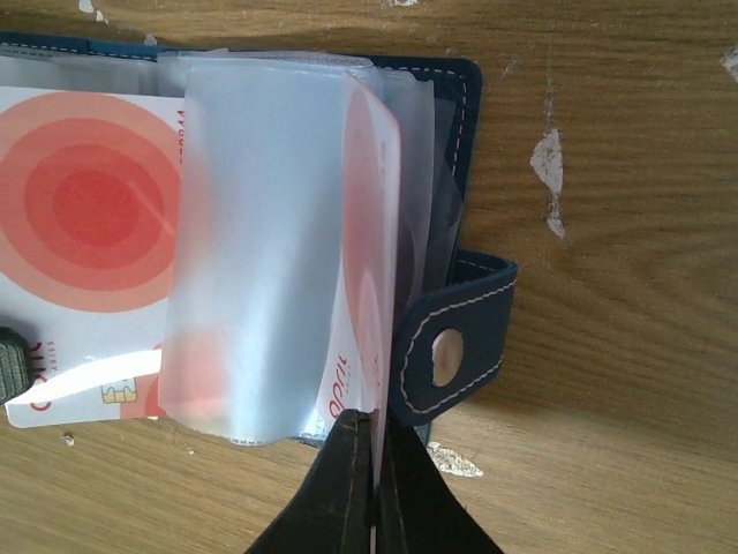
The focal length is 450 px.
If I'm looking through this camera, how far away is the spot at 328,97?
I'd estimate 3.7 inches.

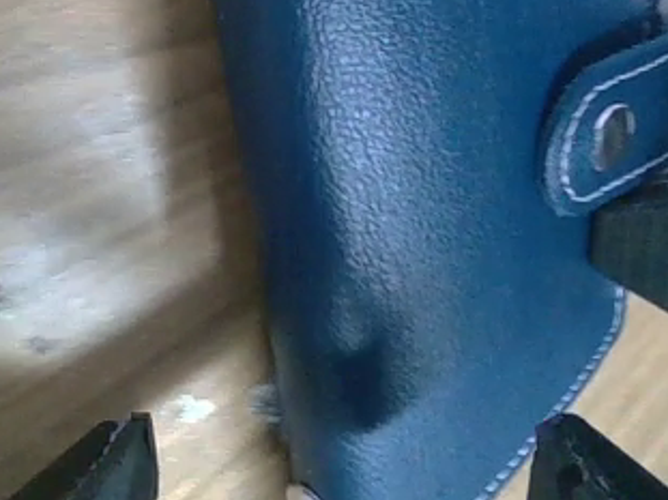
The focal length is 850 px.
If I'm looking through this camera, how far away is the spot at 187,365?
I'd estimate 4.1 inches.

